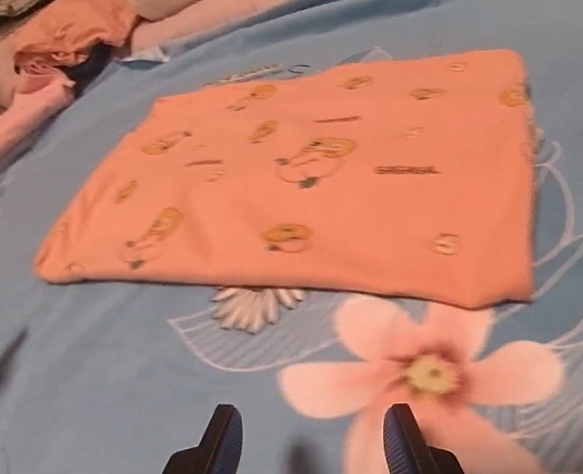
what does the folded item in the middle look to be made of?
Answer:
soft woven or knit fabric
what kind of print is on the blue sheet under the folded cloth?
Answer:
It has a floral print, including a large pink flower with a yellow center.
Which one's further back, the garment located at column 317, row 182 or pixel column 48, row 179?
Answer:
Pixel column 48, row 179.
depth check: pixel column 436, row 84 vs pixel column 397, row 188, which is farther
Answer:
Pixel column 436, row 84.
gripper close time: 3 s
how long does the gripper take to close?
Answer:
The gripper takes 3 s to close.
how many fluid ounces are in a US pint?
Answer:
There are 16 US fluid ounces in a US pint.
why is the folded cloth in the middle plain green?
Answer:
It isn't plain green, it's orange with small printed motifs on it.
